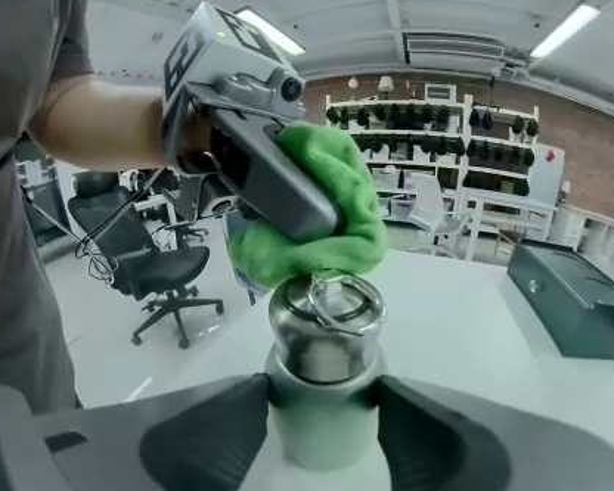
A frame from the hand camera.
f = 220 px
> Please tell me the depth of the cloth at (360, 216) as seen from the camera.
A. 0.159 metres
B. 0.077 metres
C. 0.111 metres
C
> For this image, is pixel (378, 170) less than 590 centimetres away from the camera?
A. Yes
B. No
A
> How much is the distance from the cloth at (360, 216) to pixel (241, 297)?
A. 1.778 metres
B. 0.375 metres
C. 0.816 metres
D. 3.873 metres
A
